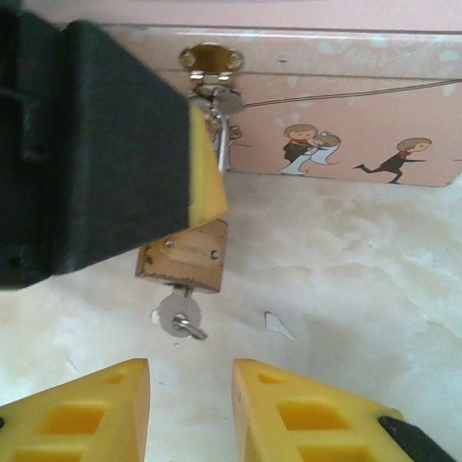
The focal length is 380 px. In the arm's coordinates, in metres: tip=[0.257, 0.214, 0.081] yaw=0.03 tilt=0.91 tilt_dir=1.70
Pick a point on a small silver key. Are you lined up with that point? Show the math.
Small silver key: pixel (176, 314)
Spot straight below the gripper: (212, 393)
Offset right in the image ≈ -0.007 m
Offset up in the image ≈ 0.022 m
Image right, in the arm's axes = (cos(yaw), sin(yaw)) = (cos(0.03), sin(0.03)) = (1.000, 0.030)
Image up, in the arm's axes = (-sin(yaw), cos(yaw)) = (-0.030, 1.000)
Move = offset right × image right + offset up × image up = -0.007 × (1.000, 0.030) + 0.022 × (-0.030, 1.000) = (-0.008, 0.022) m
Target = tip + move = (0.257, 0.214) + (-0.008, 0.022) = (0.249, 0.236) m
Distance to move = √((-0.008)² + 0.022²) = 0.023 m
Lined up (within 0.02 m)? 0.023 ≥ 0.02, so no
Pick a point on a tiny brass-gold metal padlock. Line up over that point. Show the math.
Tiny brass-gold metal padlock: pixel (182, 255)
Spot straight below the gripper: (212, 393)
Offset right in the image ≈ -0.005 m
Offset up in the image ≈ 0.039 m
Image right, in the arm's axes = (cos(yaw), sin(yaw)) = (cos(0.03), sin(0.03)) = (1.000, 0.030)
Image up, in the arm's axes = (-sin(yaw), cos(yaw)) = (-0.030, 1.000)
Move = offset right × image right + offset up × image up = -0.005 × (1.000, 0.030) + 0.039 × (-0.030, 1.000) = (-0.006, 0.039) m
Target = tip + move = (0.257, 0.214) + (-0.006, 0.039) = (0.251, 0.253) m
Distance to move = √((-0.006)² + 0.039²) = 0.039 m
Lined up already (within 0.02 m)? 0.039 ≥ 0.02, so no
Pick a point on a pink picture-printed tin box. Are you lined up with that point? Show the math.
Pink picture-printed tin box: pixel (381, 106)
Spot straight below the gripper: (212, 393)
Offset right in the image ≈ 0.072 m
Offset up in the image ≈ 0.097 m
Image right, in the arm's axes = (cos(yaw), sin(yaw)) = (cos(0.03), sin(0.03)) = (1.000, 0.030)
Image up, in the arm's axes = (-sin(yaw), cos(yaw)) = (-0.030, 1.000)
Move = offset right × image right + offset up × image up = 0.072 × (1.000, 0.030) + 0.097 × (-0.030, 1.000) = (0.069, 0.099) m
Target = tip + move = (0.257, 0.214) + (0.069, 0.099) = (0.326, 0.313) m
Distance to move = √(0.069² + 0.099²) = 0.121 m
Lined up (within 0.02 m)? 0.121 ≥ 0.02, so no
